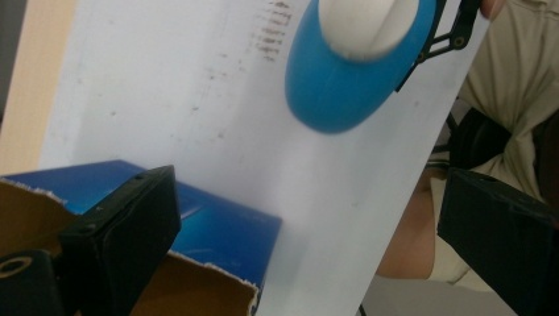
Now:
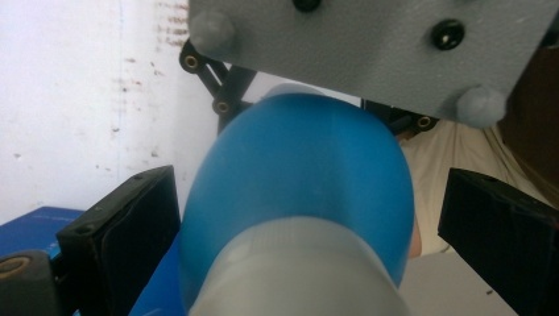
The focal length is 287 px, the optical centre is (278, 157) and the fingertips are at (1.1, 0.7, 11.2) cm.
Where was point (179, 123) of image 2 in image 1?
[249, 113]
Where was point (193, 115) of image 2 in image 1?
[261, 110]
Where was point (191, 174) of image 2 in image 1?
[249, 158]
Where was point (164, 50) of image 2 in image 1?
[252, 52]
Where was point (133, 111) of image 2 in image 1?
[214, 96]
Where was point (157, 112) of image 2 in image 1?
[233, 101]
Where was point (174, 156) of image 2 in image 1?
[237, 140]
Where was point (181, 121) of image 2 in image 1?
[250, 113]
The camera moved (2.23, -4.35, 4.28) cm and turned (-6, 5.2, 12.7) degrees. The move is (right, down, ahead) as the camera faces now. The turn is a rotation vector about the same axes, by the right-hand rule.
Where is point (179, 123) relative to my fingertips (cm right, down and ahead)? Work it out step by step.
In image 1: (249, 113)
Lens distortion: small
With the camera's turn undone = (249, 113) rotated by (6, -5.2, -12.7) degrees = (209, 92)
Shift in y = 92 - 123 = -31 px
Pixels from centre = 92 - 157 = -65 px
Depth = (focal length * move down - pixels from centre * move ahead) / shift = (287 * (-4.35) - (-65) * 4.28) / (-31) = (-1248.45 - (-278.2)) / (-31) = -970.25 / (-31) = 31.3 cm
Right of the camera = (x - centre x) * depth / focal length = (179 - 278) * 31.3 / 287 = -10.8 cm
Down from the camera = (y - centre y) * depth / focal length = (123 - 157) * 31.3 / 287 = -3.7 cm
From the fingertips = (right, down, depth) - fingertips = (-10.8, -3.7, 31.3) - (1.1, 0.7, 11.2) = (-11.9, -4.4, 20.1) cm
Between the fingers? no
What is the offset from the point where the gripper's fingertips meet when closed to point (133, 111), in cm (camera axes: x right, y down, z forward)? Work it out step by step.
In image 1: (214, 96)
Lens distortion: small
With the camera's turn undone = (214, 96) rotated by (6, -5.2, -12.7) degrees = (168, 81)
Shift in x = 168 - 133 = 35 px
Pixels from centre = 168 - 278 = -110 px
Depth = (focal length * move right - pixels from centre * move ahead) / shift = (287 * 2.23 - (-110) * 4.28) / 35 = (640.01 - (-470.8)) / 35 = 1110.81 / 35 = 31.7 cm
Right of the camera = (x - centre x) * depth / focal length = (133 - 278) * 31.7 / 287 = -16.0 cm
Down from the camera = (y - centre y) * depth / focal length = (111 - 157) * 31.7 / 287 = -5.1 cm
From the fingertips = (right, down, depth) - fingertips = (-16.0, -5.1, 31.7) - (1.1, 0.7, 11.2) = (-17.1, -5.8, 20.5) cm
Between the fingers? no
